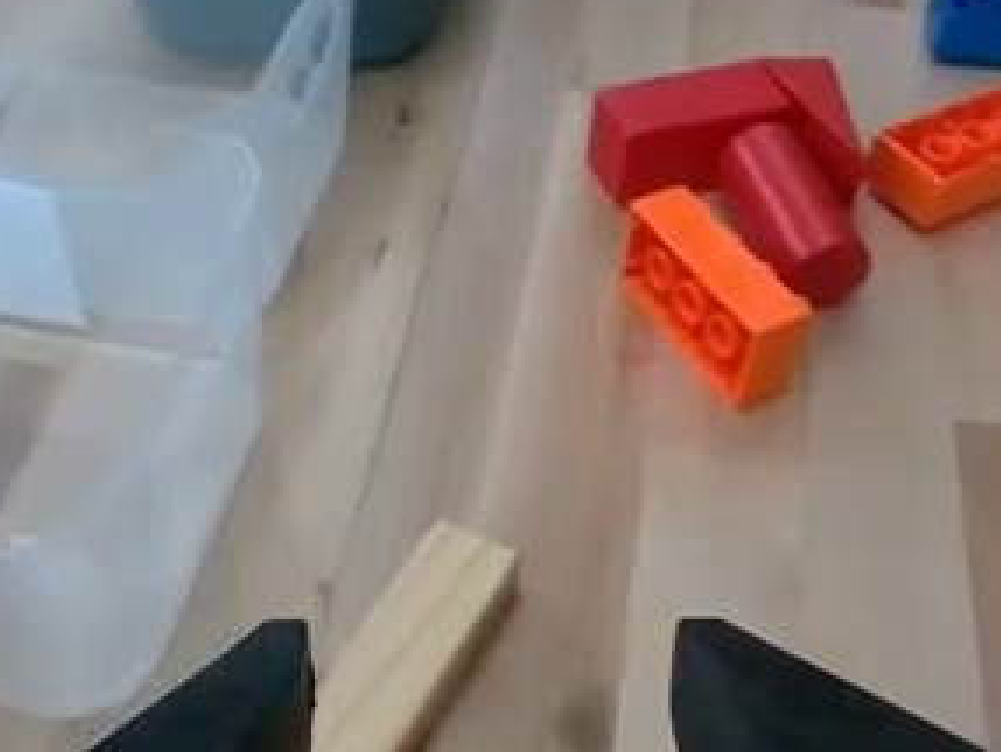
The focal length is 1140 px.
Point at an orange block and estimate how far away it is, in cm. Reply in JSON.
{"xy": [705, 288], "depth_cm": 33.4}
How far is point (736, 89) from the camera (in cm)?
38.5
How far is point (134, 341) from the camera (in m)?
0.363
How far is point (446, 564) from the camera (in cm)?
29.1
